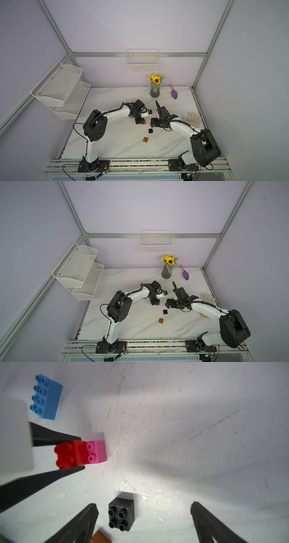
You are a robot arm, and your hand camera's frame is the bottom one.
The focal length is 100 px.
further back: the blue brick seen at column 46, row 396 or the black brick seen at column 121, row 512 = the blue brick
